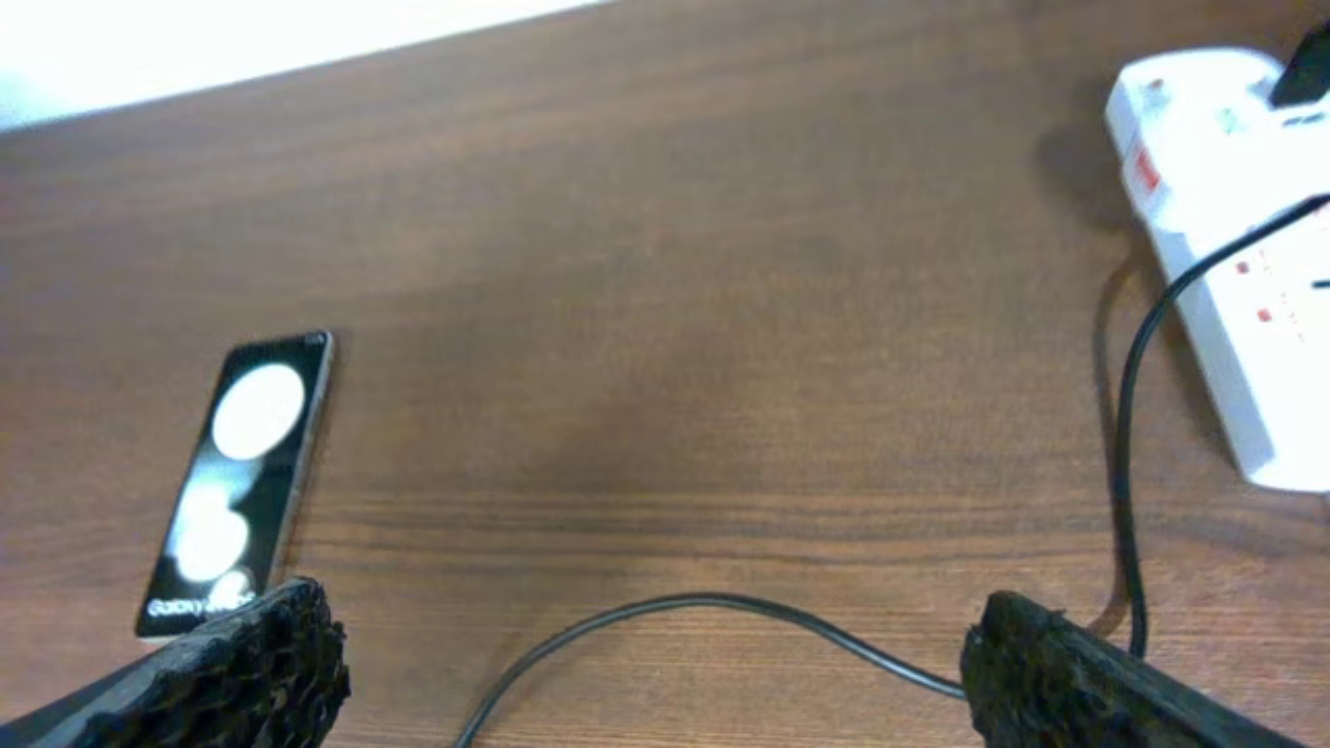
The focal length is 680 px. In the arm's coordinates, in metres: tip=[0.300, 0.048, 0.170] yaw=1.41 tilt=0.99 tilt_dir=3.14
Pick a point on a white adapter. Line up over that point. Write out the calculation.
White adapter: pixel (1227, 154)
Spot straight below the gripper: (774, 715)
Offset right in the image ≈ 0.188 m
Offset up in the image ≈ 0.182 m
Image right, in the arm's axes = (cos(yaw), sin(yaw)) = (cos(1.41), sin(1.41)) = (0.160, 0.987)
Image up, in the arm's axes = (-sin(yaw), cos(yaw)) = (-0.987, 0.160)
Move = offset right * image right + offset up * image up = 0.188 * (0.160, 0.987) + 0.182 * (-0.987, 0.160) = (-0.150, 0.215) m
Target = tip + move = (0.300, 0.048) + (-0.150, 0.215) = (0.150, 0.263) m
Length of the move = sqrt((-0.150)^2 + 0.215^2) = 0.262 m
Already lined up (within 0.02 m)? 0.262 >= 0.02, so no
